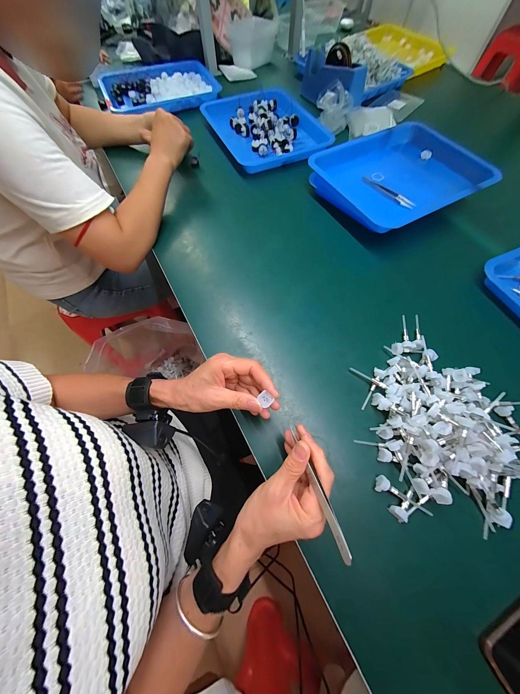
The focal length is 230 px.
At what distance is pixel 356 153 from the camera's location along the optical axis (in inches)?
20.67

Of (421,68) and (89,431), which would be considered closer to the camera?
(89,431)

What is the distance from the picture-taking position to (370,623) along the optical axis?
0.804 feet

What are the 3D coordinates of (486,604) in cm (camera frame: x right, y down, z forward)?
(24.5, 27.9, 24.5)

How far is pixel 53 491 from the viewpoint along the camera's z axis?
18.4 cm

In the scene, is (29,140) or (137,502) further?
(29,140)

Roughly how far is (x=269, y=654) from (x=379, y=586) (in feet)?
2.321

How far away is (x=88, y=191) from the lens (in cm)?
35.3

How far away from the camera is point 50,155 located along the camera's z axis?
0.311 m

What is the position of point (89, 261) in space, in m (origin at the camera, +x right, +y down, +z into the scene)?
(-0.393, -0.198, 0.523)

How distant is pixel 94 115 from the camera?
0.555m

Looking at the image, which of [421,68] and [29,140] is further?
[421,68]

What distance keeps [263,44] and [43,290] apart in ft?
3.416

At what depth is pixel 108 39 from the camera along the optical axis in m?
0.856

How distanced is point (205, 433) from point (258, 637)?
2.472 feet

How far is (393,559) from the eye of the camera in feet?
0.869

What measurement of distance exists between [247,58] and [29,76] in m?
0.753

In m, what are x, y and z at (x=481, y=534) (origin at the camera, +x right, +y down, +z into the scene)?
(0.263, 0.222, 0.269)

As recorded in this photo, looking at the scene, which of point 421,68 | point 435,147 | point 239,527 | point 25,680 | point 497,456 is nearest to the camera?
point 25,680

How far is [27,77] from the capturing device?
1.257ft

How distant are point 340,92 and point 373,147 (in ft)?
0.699

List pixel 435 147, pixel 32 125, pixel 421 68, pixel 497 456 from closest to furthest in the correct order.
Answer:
1. pixel 497 456
2. pixel 32 125
3. pixel 435 147
4. pixel 421 68

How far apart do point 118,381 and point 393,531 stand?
398 mm
